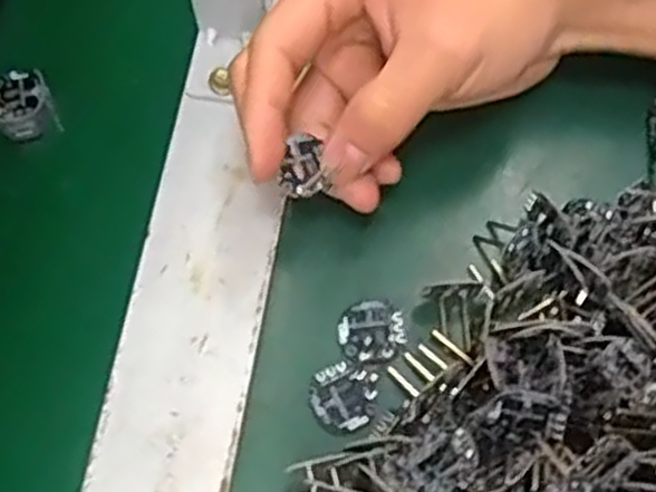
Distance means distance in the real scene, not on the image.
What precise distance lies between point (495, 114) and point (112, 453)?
0.19 metres

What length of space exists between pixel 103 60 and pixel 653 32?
215 mm

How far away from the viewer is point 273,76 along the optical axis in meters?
0.29

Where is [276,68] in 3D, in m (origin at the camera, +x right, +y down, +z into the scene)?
(-0.017, -0.058, 0.287)

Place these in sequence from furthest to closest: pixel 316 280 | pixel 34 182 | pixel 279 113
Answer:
pixel 34 182, pixel 316 280, pixel 279 113

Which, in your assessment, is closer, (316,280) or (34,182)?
(316,280)

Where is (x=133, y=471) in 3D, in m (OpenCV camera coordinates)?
(-0.067, 0.077, 0.295)

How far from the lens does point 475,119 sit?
13.01 inches

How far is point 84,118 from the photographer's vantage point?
1.181 ft

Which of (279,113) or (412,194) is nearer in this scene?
(279,113)

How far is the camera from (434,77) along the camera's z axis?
282 millimetres

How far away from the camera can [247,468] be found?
0.968 ft

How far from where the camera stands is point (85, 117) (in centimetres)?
36.0

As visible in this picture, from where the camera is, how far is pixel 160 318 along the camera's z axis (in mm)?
315

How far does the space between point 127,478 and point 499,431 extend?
12.6cm

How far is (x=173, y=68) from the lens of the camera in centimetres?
36.4

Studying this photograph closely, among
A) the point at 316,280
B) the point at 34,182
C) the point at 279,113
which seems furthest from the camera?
the point at 34,182

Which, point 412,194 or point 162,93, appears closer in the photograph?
point 412,194

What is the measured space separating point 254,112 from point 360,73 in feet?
0.19

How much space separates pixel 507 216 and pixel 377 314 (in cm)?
6.5

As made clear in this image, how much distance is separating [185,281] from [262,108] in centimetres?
7.4

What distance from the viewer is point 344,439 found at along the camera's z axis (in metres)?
0.30

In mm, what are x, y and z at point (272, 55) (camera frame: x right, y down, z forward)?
(-18, -62, 286)
